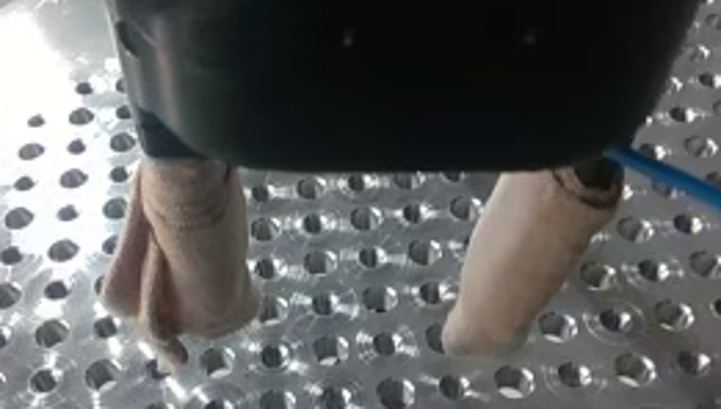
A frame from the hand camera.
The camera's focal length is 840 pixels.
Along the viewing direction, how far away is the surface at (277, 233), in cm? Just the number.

23.5

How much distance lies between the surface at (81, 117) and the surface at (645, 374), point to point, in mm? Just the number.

186

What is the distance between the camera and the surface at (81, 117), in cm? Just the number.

27.1

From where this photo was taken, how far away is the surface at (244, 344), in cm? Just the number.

20.9

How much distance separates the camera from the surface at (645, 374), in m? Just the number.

0.201

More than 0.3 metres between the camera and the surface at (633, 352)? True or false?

false

